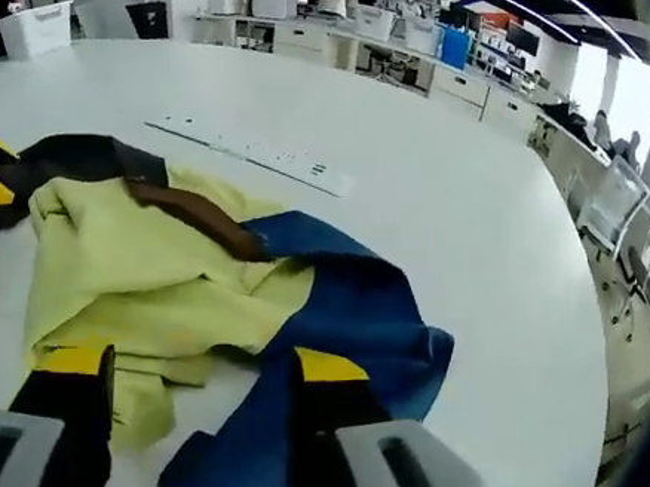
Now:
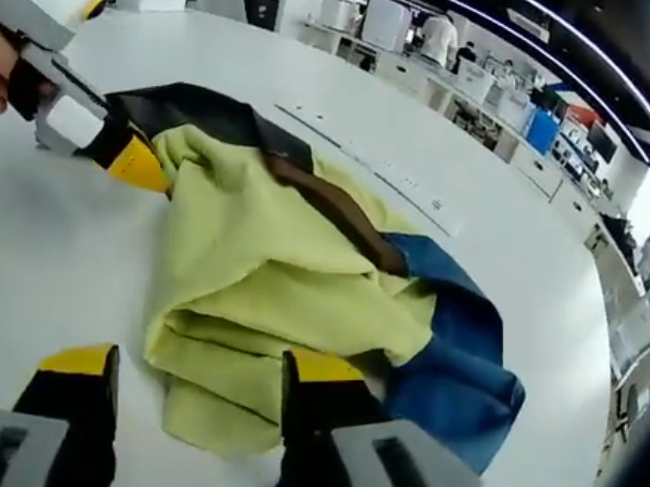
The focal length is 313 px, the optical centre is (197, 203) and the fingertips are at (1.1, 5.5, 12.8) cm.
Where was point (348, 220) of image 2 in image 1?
[205, 221]
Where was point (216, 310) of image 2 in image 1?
[68, 342]
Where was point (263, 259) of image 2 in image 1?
[95, 294]
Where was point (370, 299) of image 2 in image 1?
[213, 298]
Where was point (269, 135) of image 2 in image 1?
[128, 162]
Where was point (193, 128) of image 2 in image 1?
[59, 179]
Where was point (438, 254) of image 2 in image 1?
[308, 225]
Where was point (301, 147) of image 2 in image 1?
[157, 164]
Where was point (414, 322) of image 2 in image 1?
[273, 307]
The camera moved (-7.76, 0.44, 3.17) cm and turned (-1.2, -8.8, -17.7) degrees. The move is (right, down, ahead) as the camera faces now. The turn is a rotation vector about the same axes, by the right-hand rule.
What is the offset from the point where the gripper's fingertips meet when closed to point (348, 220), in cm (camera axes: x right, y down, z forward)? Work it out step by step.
Same point in image 1: (205, 221)
Lens distortion: too large to triangulate
Depth ≈ 22.8 cm
Right of the camera ≈ 12.0 cm
Down from the camera ≈ 1.3 cm
Offset = (right, down, depth) - fingertips = (12.0, 1.3, 22.8) - (1.1, 5.5, 12.8) = (10.9, -4.2, 10.0) cm
Is that point where the fingertips would close? no
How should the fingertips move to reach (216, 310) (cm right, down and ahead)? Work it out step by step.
Same point in image 1: (68, 342)
Lens distortion: too large to triangulate
Depth ≈ 13.4 cm
Right of the camera ≈ 0.9 cm
Down from the camera ≈ 4.8 cm
Offset = (right, down, depth) - fingertips = (0.9, 4.8, 13.4) - (1.1, 5.5, 12.8) = (-0.2, -0.7, 0.6) cm
Is that point where the fingertips would close? maybe
